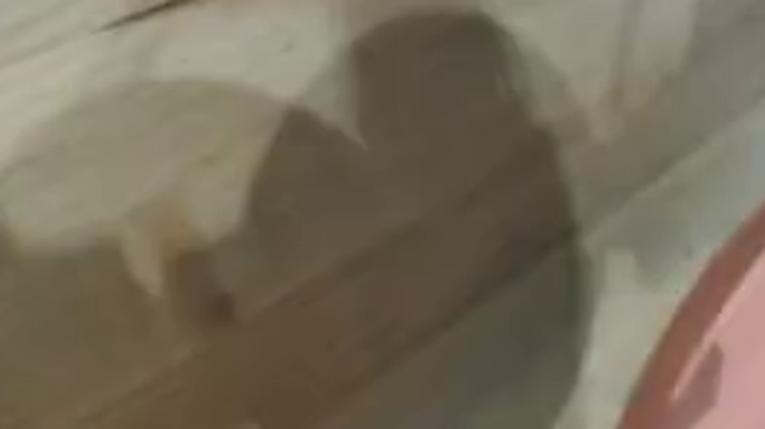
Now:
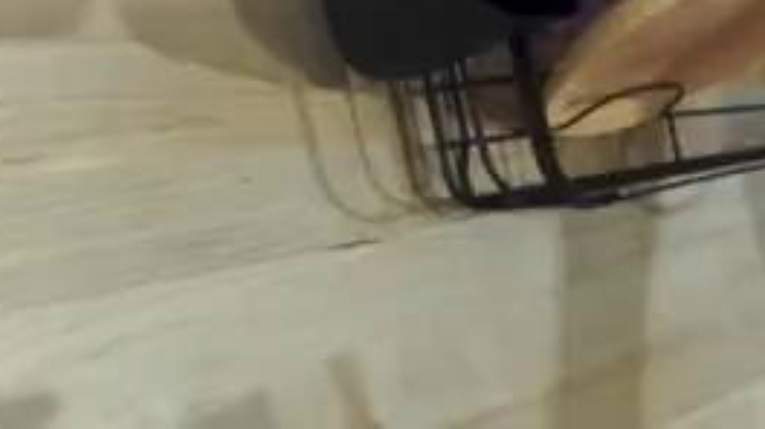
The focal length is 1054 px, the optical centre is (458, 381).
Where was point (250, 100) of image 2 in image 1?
out of view
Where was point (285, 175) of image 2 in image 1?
out of view
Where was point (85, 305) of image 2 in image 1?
out of view
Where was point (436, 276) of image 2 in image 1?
[299, 43]
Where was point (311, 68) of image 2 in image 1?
out of view
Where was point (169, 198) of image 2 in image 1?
out of view
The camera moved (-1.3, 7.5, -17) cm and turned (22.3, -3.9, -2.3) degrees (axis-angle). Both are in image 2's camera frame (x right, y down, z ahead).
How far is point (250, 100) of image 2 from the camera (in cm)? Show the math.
In image 1: out of view, so can't triangulate
Depth ≈ 44.1 cm
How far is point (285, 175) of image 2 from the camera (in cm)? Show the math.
In image 1: out of view, so can't triangulate
Depth ≈ 45.1 cm
